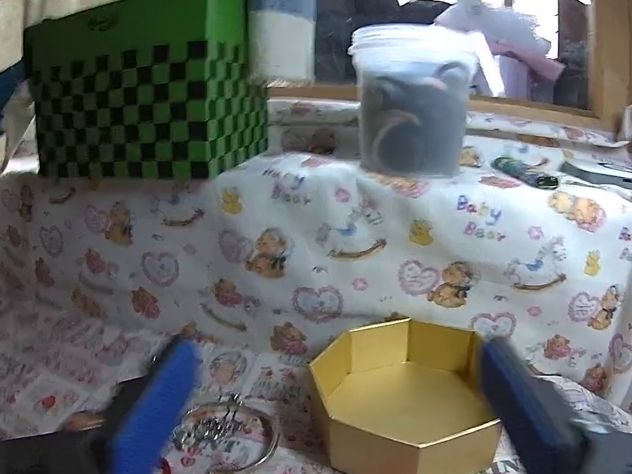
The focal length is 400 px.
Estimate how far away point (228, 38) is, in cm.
24.8
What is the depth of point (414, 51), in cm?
24.3
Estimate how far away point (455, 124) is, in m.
0.27
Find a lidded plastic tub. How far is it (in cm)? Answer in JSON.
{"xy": [414, 97], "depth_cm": 25.4}
